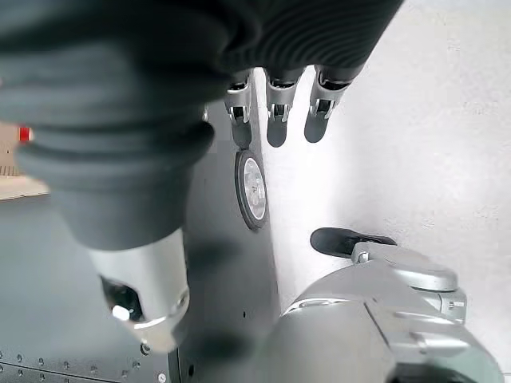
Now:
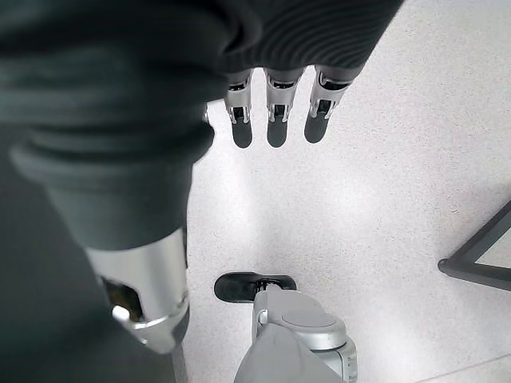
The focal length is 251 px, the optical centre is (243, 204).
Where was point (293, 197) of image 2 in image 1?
[405, 156]
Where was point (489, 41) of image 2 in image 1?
out of view
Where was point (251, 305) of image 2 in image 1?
[346, 260]
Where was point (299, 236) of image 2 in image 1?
[407, 198]
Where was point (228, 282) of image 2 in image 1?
[324, 236]
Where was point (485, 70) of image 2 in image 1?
out of view
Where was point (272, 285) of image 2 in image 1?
[372, 242]
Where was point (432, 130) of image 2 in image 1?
out of view
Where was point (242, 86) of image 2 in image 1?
on the gripper
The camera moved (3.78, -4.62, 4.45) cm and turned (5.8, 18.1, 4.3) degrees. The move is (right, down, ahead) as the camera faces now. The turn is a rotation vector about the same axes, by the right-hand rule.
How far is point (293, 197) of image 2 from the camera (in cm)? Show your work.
In image 1: (405, 156)
Lens distortion: small
Corrected for the turn = (405, 156) rotated by (-5.8, -18.1, -4.3) degrees = (305, 179)
Parallax in y = 179 - 197 = -18 px
Pixels from centre = 179 - 204 = -25 px
Depth = (focal length * move down - pixels from centre * move ahead) / parallax = (251 * (-4.62) - (-25) * 4.45) / (-18) = (-1159.62 - (-111.25)) / (-18) = -1048.37 / (-18) = 58.2 cm
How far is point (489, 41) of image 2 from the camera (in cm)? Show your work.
In image 1: out of view, so can't triangulate
Depth by eye ~ 60.1 cm
